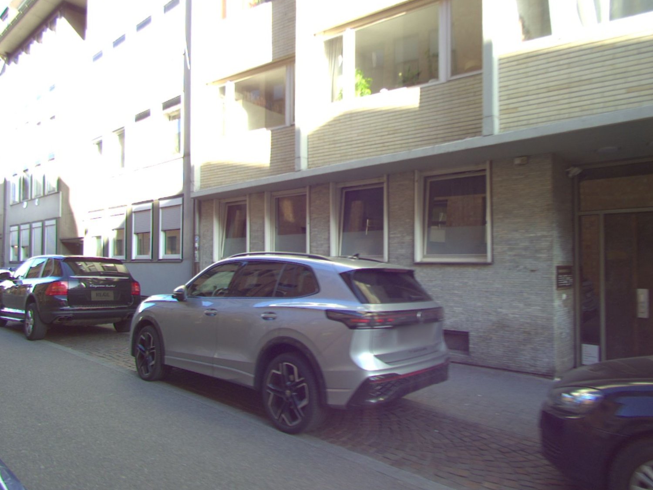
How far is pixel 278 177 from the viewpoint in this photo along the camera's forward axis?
846cm

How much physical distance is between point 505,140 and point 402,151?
1819 millimetres

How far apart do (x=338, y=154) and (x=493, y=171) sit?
2.70 metres

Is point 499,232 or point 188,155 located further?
point 188,155

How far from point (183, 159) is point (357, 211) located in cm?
547

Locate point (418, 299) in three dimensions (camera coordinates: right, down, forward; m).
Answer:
(0.89, 0.51, 4.16)

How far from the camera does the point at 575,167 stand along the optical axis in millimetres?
6275

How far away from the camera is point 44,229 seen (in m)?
18.2

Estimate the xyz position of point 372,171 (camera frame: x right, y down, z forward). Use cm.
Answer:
(79, -124, 750)

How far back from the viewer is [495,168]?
646 centimetres

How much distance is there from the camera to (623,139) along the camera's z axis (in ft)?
17.8

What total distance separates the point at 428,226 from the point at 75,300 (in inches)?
267

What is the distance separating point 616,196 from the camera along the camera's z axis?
31.7ft

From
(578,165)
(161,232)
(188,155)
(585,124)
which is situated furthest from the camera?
(161,232)

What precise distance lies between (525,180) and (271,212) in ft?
17.3

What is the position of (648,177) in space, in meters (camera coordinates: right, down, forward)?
(6.71, -1.36, 8.92)

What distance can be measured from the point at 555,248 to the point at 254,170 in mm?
6183

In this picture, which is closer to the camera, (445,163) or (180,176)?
(445,163)

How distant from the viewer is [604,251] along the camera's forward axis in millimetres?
6266

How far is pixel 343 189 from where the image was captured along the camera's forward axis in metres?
8.79

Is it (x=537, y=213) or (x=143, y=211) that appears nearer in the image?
(x=537, y=213)

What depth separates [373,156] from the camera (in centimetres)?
738

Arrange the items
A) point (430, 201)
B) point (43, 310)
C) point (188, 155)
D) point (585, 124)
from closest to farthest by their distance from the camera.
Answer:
point (585, 124) → point (430, 201) → point (43, 310) → point (188, 155)
